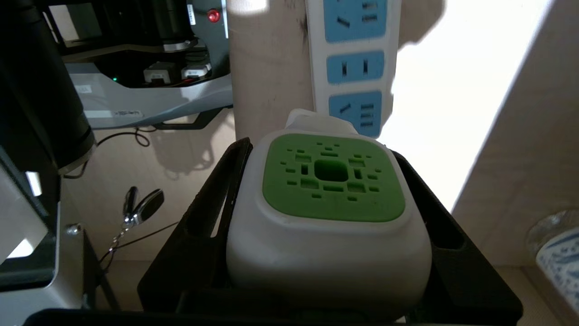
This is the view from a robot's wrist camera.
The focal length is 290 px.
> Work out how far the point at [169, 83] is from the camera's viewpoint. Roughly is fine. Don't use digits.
seventy-nine centimetres
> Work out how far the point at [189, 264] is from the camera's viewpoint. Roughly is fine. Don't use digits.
seven centimetres
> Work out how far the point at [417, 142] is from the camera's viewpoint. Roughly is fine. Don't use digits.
twenty-four centimetres
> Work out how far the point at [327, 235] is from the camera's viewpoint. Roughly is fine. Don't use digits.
six centimetres
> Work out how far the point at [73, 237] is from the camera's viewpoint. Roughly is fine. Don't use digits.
twenty-seven centimetres
